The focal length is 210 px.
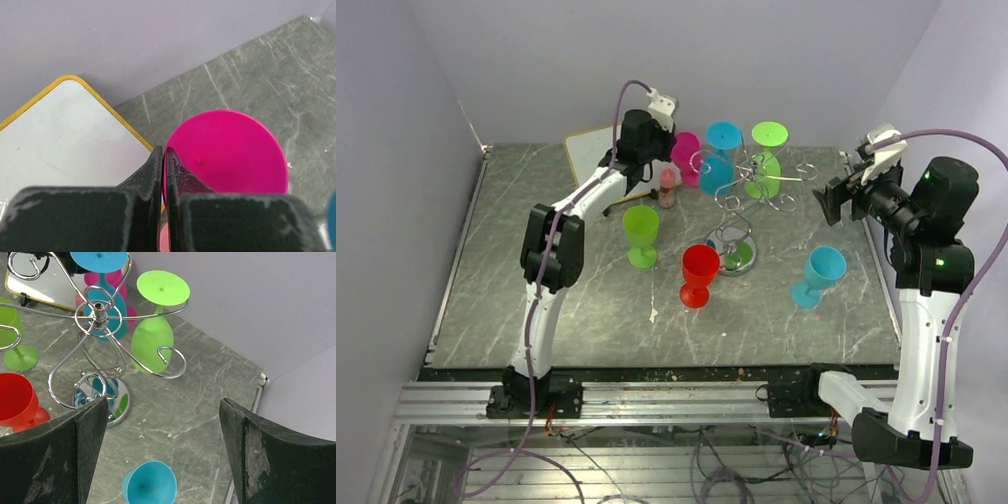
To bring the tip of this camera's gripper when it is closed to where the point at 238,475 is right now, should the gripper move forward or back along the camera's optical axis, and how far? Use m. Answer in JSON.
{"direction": "back", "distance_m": 0.041}

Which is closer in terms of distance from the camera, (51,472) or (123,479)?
(51,472)

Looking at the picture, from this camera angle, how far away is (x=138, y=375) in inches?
23.44

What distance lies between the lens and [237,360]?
729mm

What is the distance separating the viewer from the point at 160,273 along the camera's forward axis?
30.2cm

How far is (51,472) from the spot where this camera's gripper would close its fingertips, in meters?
0.085

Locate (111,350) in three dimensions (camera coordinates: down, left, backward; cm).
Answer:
(-7.7, 17.6, -60.6)

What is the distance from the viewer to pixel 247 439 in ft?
0.308

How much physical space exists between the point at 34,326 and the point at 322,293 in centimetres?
73.9

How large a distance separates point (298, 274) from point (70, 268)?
1.630ft

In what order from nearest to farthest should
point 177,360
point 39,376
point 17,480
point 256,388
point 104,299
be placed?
1. point 17,480
2. point 104,299
3. point 39,376
4. point 177,360
5. point 256,388

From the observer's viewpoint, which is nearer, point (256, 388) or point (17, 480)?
point (17, 480)

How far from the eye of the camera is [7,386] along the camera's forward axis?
360 mm

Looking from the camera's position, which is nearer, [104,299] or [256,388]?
[104,299]

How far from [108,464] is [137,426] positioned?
0.109 m

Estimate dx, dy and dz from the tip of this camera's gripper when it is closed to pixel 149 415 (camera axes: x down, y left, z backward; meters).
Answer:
(0.087, 0.057, -0.403)

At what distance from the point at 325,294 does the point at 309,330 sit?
0.104 metres

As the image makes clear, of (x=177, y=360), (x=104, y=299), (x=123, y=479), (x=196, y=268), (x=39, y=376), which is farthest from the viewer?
(x=177, y=360)

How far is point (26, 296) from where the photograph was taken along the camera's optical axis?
56.5 cm

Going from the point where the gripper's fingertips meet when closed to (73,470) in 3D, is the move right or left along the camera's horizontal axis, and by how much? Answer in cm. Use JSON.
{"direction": "left", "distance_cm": 4.4}

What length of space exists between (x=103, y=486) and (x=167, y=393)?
27.7cm

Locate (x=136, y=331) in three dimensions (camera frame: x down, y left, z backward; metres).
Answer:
(-0.078, 0.062, -0.359)

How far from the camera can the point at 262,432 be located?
80mm

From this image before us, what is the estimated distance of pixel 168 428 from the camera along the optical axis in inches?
21.74

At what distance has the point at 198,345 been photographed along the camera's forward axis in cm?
70.9

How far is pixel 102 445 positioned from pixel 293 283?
0.594 m

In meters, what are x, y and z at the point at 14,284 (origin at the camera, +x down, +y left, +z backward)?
(-0.252, 0.434, -0.562)
